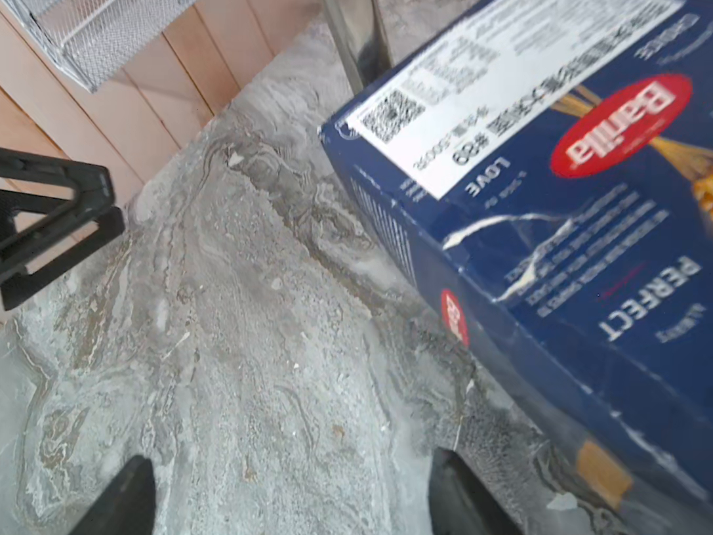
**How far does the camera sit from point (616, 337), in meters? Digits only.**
0.131

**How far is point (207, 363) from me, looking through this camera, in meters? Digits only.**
0.334

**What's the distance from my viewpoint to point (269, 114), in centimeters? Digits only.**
49.1

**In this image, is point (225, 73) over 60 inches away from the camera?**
no

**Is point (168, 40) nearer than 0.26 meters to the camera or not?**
no

